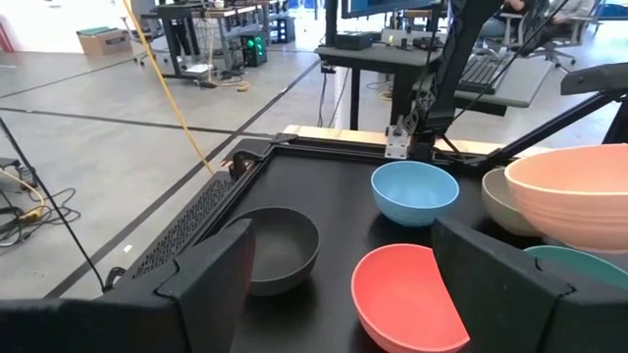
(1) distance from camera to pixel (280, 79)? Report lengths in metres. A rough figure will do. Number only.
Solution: 4.6
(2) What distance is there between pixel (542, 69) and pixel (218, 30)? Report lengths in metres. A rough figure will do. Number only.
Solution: 4.7
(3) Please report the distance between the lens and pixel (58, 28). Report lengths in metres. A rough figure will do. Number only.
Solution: 5.5
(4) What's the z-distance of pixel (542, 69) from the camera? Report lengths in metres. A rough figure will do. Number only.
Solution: 1.2
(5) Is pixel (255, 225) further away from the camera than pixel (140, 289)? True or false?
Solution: True.
